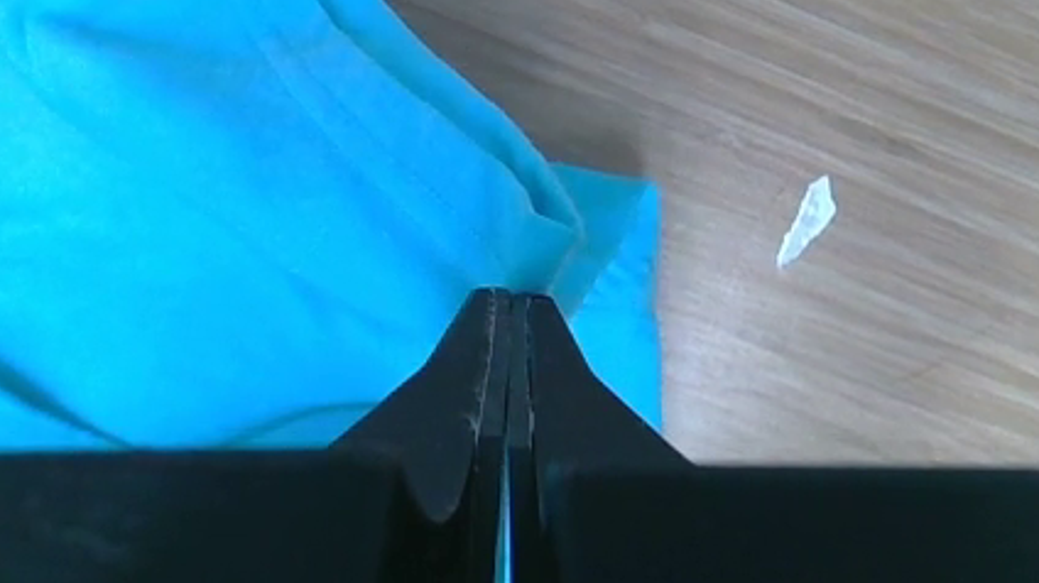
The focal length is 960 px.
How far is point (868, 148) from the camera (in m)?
0.281
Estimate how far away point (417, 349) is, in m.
0.280
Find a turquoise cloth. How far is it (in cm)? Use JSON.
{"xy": [140, 184], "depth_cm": 27.9}
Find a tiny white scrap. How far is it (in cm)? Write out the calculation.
Position in the image: (814, 209)
Opposite edges: (791, 263), (830, 181)
Size in pixels = √((830 - 791)² + (263 - 181)²) = 91 px
Physical size ≈ 2.7 cm
Distance = focal length · physical size / size in pixels = 960 · 2.7 / 91 = 28.5 cm
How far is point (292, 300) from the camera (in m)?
0.285
